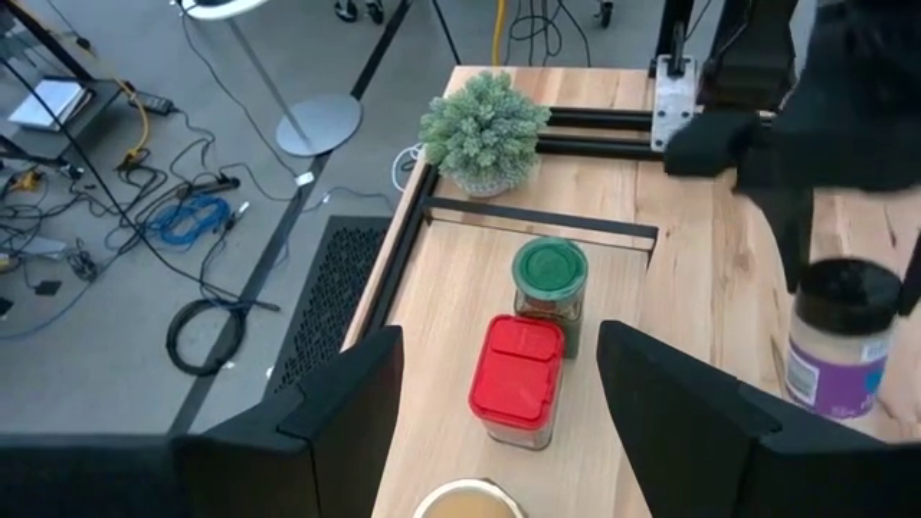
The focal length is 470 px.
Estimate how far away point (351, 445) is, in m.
0.07
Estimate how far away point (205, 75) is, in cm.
243.1
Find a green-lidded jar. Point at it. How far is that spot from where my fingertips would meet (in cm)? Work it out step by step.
Where the fingertips would meet: at (507, 344), depth ≈ 11.0 cm
Green-lidded jar: at (551, 264), depth ≈ 27.9 cm
Forward = object depth - fingertip depth = 27.9 - 11.0 = 16.9 cm
Right of the fingertips ≈ 4.2 cm
Down from the fingertips ≈ -1.9 cm
Straight-line distance = sqrt(forward^2 + right^2 + down^2) = sqrt(16.9^2 + 4.2^2 + (-1.9)^2) = 17.5 cm
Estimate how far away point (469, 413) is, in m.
0.35
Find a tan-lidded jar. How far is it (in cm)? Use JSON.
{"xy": [468, 497], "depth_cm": 22.0}
